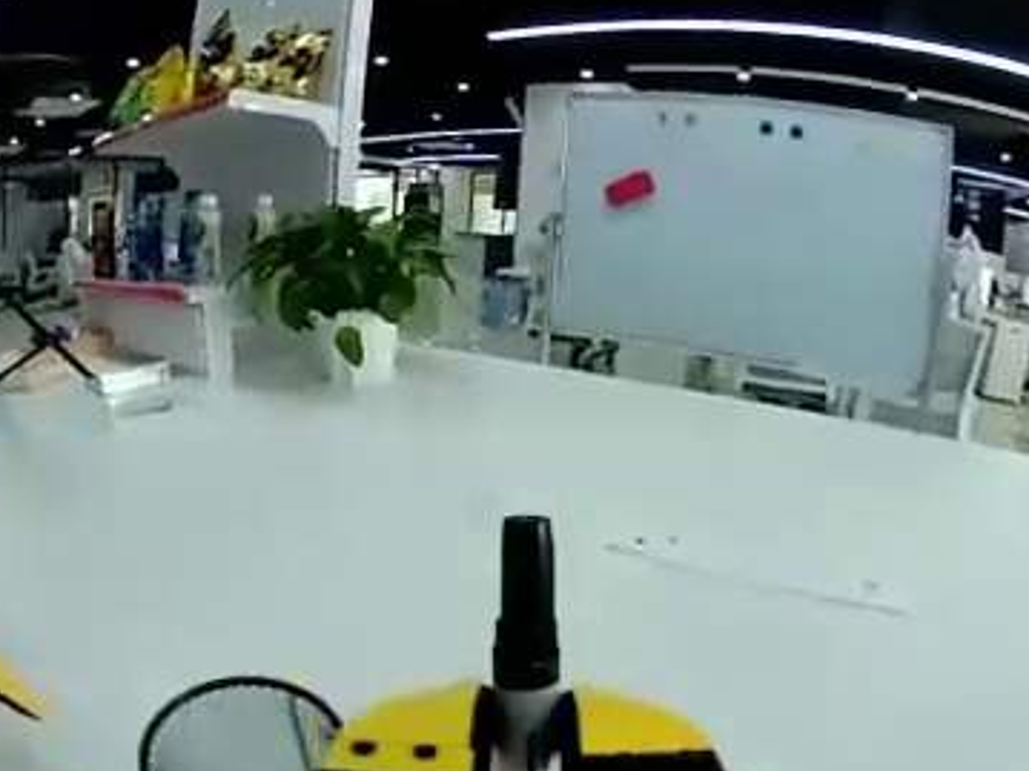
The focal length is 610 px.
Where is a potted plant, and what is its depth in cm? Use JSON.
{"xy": [342, 273], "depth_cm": 88.6}
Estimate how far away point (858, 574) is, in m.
0.495
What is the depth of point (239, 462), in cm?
66.3
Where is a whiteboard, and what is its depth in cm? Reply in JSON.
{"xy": [786, 236], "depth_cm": 117.3}
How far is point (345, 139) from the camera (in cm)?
116.5
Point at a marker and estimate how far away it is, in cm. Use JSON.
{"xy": [525, 654], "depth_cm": 10.8}
